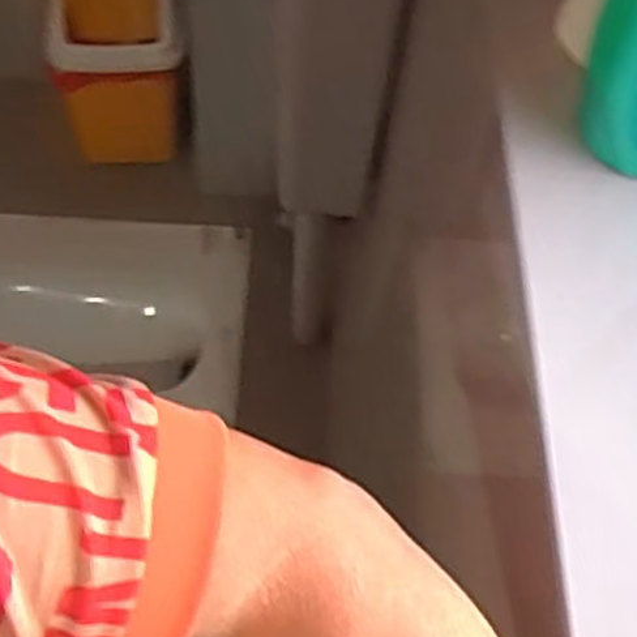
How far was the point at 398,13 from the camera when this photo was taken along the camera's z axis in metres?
0.787

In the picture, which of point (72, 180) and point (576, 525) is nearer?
point (576, 525)

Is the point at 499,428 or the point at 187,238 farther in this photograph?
the point at 187,238

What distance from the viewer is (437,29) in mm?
774

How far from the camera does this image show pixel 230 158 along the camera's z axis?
162.6cm

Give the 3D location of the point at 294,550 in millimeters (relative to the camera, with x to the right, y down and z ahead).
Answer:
(-6, 61, 250)

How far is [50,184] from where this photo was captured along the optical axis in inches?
68.96

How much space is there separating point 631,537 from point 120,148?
1.303 metres

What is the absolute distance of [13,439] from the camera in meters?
0.228

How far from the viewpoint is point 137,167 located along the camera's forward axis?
172.4 centimetres

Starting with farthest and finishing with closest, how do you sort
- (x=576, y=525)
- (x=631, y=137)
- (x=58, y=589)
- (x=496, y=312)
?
(x=496, y=312)
(x=576, y=525)
(x=631, y=137)
(x=58, y=589)

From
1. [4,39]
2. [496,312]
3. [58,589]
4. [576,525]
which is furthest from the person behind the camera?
[4,39]

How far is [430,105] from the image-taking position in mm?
851

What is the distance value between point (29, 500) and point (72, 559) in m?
0.018

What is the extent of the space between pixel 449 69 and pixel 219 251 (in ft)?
2.810

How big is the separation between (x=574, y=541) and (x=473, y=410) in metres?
0.845

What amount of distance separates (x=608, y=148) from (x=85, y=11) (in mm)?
1202

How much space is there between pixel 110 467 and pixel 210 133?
4.740ft

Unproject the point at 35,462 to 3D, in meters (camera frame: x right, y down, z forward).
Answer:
(-0.070, 0.035, 0.229)

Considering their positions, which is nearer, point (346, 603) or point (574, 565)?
point (346, 603)

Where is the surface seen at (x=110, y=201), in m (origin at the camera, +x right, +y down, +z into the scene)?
(-0.402, -0.226, 1.750)

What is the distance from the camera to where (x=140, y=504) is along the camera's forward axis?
0.236m

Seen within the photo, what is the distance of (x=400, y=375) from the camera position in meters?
1.437
